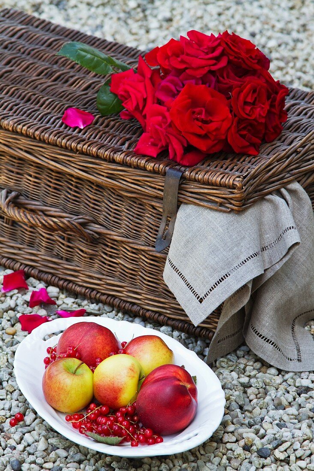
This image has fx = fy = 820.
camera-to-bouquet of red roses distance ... 115.4 cm
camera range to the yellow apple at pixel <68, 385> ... 102.6 cm
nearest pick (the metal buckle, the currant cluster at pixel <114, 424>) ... the currant cluster
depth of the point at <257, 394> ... 119.0 cm
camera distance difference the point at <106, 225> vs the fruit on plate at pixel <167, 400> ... 30.8 cm
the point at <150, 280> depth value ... 129.7 cm
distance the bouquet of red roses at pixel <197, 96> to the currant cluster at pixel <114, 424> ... 46.3 cm
